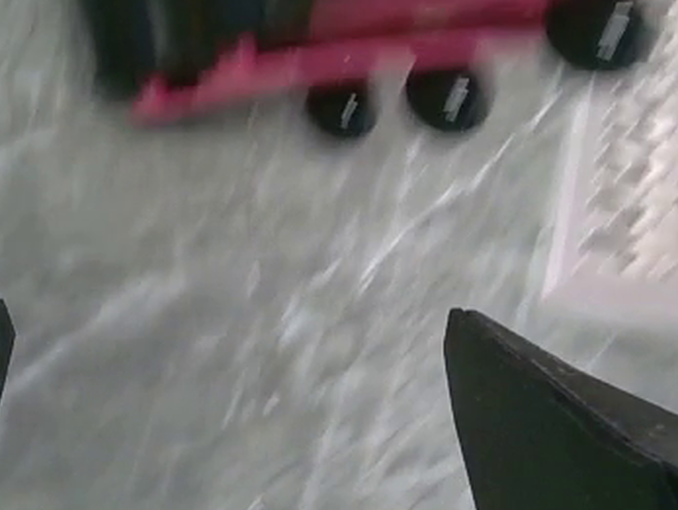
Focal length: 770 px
Q1. What depth would a depth sensor at the camera report for the spot at pixel (200, 497)? Round it.
A1. 32 cm

Q2. If you stretched a string from the spot at pixel (49, 296) straight to the spot at pixel (200, 497), how long would it be? Round it.
A2. 11 cm

Q3. How far is the spot at pixel (505, 63) from me, looking through this camera? Round it.
A3. 42 cm

Q4. closer to camera: the spot at pixel (362, 153) or the spot at pixel (49, 296)?
A4. the spot at pixel (49, 296)

